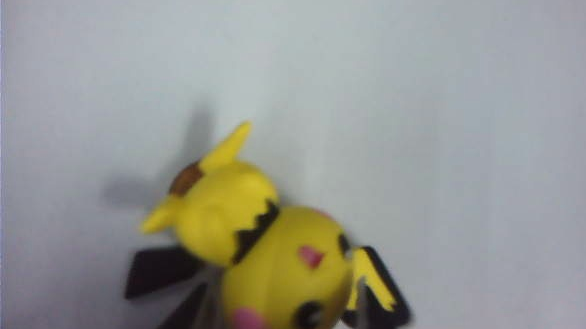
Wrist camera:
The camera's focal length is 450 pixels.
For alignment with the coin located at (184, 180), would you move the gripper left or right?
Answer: Looks like left.
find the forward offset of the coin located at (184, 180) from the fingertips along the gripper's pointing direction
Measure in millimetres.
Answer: 17mm or so.
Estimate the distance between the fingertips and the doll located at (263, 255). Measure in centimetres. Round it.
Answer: 1cm, roughly.
